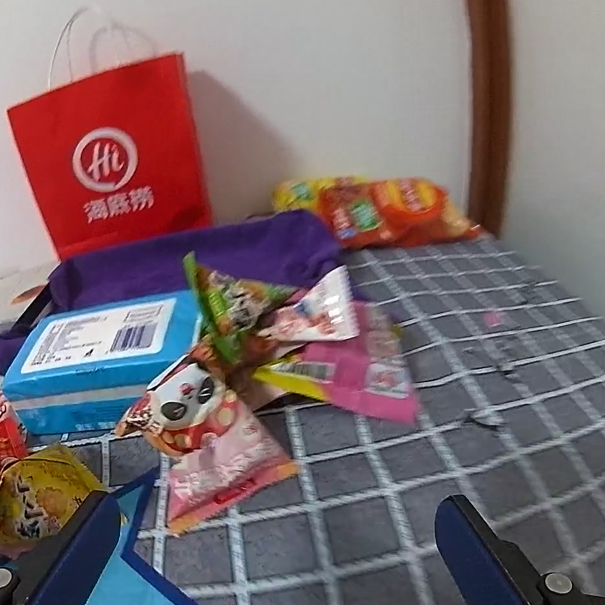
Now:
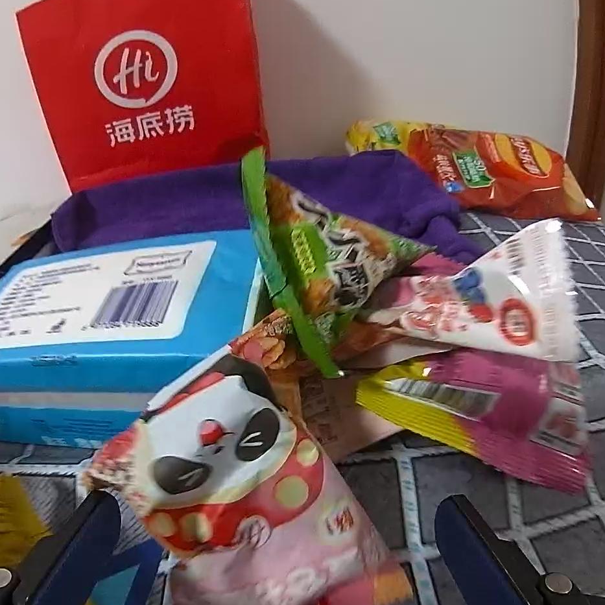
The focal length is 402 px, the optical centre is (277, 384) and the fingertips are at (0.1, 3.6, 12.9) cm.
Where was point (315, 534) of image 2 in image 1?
[239, 436]
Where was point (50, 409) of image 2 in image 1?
[85, 402]
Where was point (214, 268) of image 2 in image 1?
[175, 314]
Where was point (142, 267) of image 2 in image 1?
[134, 317]
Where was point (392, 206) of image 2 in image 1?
[301, 254]
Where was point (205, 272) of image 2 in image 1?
[171, 317]
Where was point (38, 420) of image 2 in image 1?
[75, 412]
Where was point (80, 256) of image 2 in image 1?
[90, 312]
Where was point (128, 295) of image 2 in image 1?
[129, 333]
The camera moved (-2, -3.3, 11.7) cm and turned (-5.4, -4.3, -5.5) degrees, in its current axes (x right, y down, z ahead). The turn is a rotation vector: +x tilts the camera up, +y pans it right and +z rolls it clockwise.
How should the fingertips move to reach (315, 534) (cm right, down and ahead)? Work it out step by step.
Same point in image 1: (239, 436)
Lens distortion: small
Corrected for the turn = (239, 436) rotated by (5.4, 4.3, 5.5) degrees = (266, 395)
Parallax in y = 395 - 534 = -139 px
Pixels from centre = 395 - 384 = 11 px
Depth = (focal length * move down - pixels from centre * move ahead) / parallax = (402 * (-3.3) - 11 * 11.7) / (-139) = (-1326.6 - 128.7) / (-139) = -1455.3 / (-139) = 10.5 cm
Right of the camera: about 1.0 cm
Down from the camera: about 4.1 cm
Offset = (right, down, depth) - fingertips = (1.0, 4.1, 10.5) - (0.1, 3.6, 12.9) = (0.9, 0.5, -2.4) cm
Between the fingers? yes
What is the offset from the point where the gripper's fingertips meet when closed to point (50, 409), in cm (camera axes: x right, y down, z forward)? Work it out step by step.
Same point in image 1: (85, 402)
Lens distortion: significant, but it mostly cancels in the depth
Corrected for the turn = (85, 402) rotated by (5.4, 4.3, 5.5) degrees = (121, 348)
Parallax in x = 121 - 50 = 71 px
Pixels from centre = 121 - 277 = -156 px
Depth = (focal length * move right - pixels from centre * move ahead) / parallax = (402 * (-2) - (-156) * 11.7) / 71 = (-804 - (-1825.2)) / 71 = 1021.2 / 71 = 14.4 cm
Right of the camera: about -9.2 cm
Down from the camera: about 1.0 cm
Offset = (right, down, depth) - fingertips = (-9.2, 1.0, 14.4) - (0.1, 3.6, 12.9) = (-9.3, -2.6, 1.5) cm
Between the fingers? no
